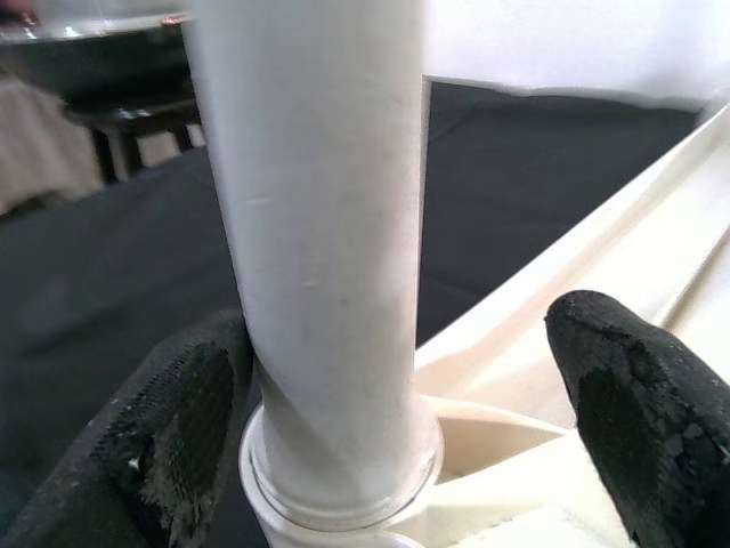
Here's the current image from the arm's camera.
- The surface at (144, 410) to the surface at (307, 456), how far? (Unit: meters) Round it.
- 0.04 meters.
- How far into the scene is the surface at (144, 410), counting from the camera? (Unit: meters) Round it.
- 0.06 meters.
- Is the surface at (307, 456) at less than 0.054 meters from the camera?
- No.
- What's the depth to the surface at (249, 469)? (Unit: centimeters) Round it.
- 11 centimeters.
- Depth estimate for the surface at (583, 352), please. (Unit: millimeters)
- 85 millimeters.
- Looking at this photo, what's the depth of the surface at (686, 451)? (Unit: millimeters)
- 60 millimeters.
